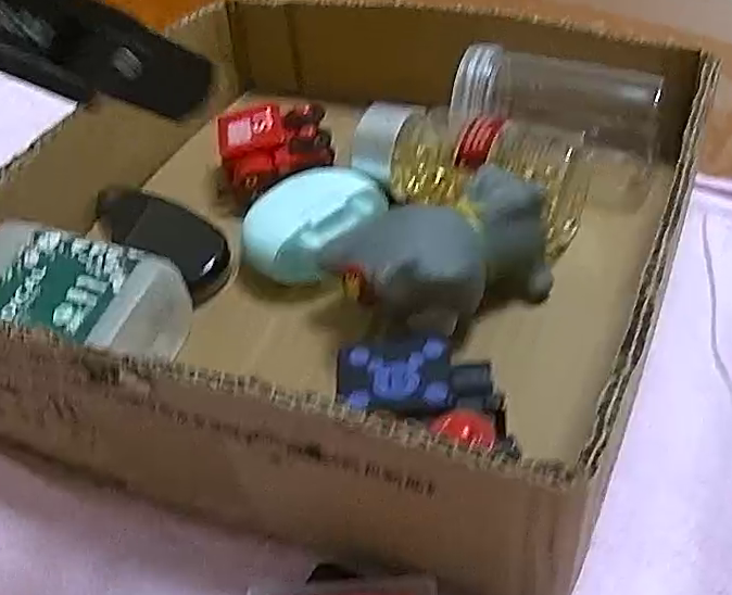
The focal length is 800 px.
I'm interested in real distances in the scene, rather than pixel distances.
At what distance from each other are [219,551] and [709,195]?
0.897ft

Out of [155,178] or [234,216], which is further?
[155,178]

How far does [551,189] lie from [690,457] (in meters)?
0.111

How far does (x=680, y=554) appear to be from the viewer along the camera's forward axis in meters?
0.233

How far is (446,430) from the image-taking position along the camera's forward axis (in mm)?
228

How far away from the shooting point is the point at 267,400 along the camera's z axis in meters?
0.192

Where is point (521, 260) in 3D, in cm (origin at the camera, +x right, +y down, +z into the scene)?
(5.4, -1.4, 27.9)

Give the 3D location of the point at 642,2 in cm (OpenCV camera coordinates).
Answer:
(19.4, -22.2, 54.1)

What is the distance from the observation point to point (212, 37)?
0.409m

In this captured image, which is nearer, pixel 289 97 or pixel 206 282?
pixel 206 282

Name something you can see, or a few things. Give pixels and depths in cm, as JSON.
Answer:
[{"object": "light blue egg-shaped case", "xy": [311, 226], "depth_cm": 30.3}, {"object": "green-labelled bottle", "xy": [76, 292], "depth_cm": 26.9}, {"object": "cardboard box", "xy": [294, 435], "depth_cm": 19.8}, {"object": "blue toy car", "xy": [415, 381], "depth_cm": 24.0}]

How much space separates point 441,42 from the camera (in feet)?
1.254

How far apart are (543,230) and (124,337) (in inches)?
5.87

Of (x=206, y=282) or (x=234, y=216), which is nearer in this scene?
(x=206, y=282)

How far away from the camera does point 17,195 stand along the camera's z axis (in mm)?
312

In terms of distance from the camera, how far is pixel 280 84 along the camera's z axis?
43.4 cm

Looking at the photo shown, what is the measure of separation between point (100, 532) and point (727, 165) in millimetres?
339

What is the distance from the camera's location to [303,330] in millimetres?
300
